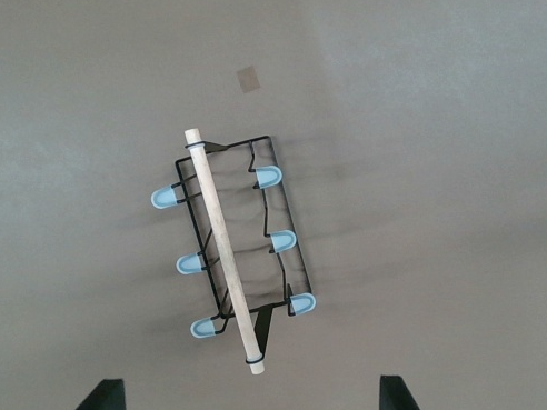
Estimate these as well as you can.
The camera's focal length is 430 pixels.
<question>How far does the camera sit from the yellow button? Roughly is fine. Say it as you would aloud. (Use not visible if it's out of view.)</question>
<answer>not visible</answer>
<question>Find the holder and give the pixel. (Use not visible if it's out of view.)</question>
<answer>225,238</answer>
